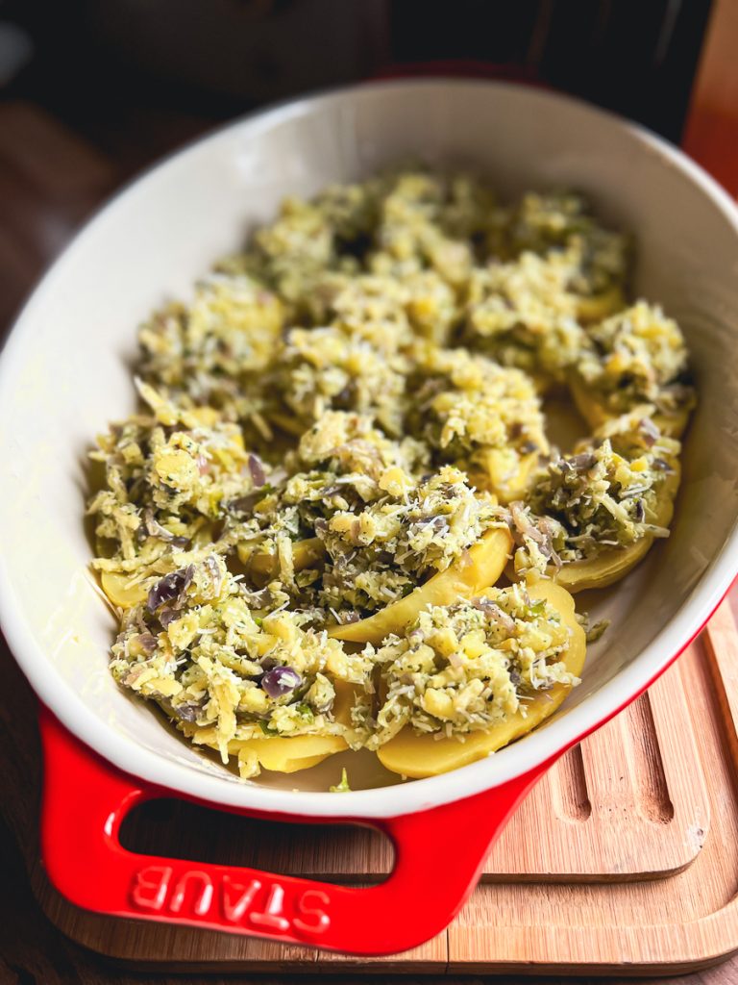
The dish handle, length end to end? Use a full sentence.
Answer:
In the real world, the longest dimension of the dish handle is about 11.3 cm.
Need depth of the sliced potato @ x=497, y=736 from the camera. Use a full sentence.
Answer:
The sliced potato @ x=497, y=736 is at a depth of 39.3 cm.
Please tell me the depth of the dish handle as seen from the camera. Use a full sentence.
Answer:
The camera's distance to the dish handle comes out to 36.1 cm.
